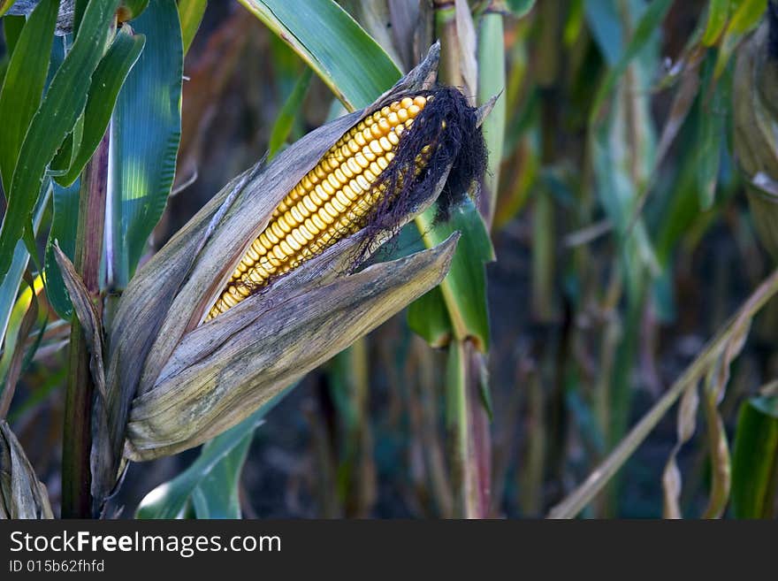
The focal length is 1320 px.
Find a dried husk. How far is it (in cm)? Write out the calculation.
Pixel: (251, 334)
Edges: (92, 451), (484, 111)
Apparent span = √((484 − 92)² + (451 − 111)²) = 519 px
True span ≈ 25.8 cm
Distance = focal length × true span ÷ apparent span = 1320 × 25.8 ÷ 519 = 65.6 cm
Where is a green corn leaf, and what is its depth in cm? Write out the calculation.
Pixel: (103, 98)
Edges: (66, 185), (130, 33)
Apparent span = √((130 − 66)² + (185 − 33)²) = 165 px
True span ≈ 8.2 cm
Distance = focal length × true span ÷ apparent span = 1320 × 8.2 ÷ 165 = 65.6 cm
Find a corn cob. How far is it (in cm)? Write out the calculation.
Pixel: (325, 202)
Edges: (210, 318), (424, 97)
Apparent span = √((424 − 210)² + (318 − 97)²) = 308 px
True span ≈ 14.8 cm
Distance = focal length × true span ÷ apparent span = 1320 × 14.8 ÷ 308 = 63.4 cm
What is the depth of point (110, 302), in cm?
68.9
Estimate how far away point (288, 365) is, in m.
0.658
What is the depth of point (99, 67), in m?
0.653
